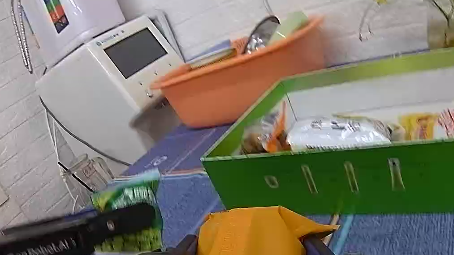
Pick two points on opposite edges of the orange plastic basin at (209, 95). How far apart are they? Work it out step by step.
Real size: about 30.0 cm
Edges: (172, 106), (323, 51)
Size in the image = sqrt((323 - 172)^2 + (106 - 51)^2) = 161 px
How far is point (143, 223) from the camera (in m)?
0.187
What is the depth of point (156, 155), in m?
0.618
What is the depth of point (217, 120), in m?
0.597
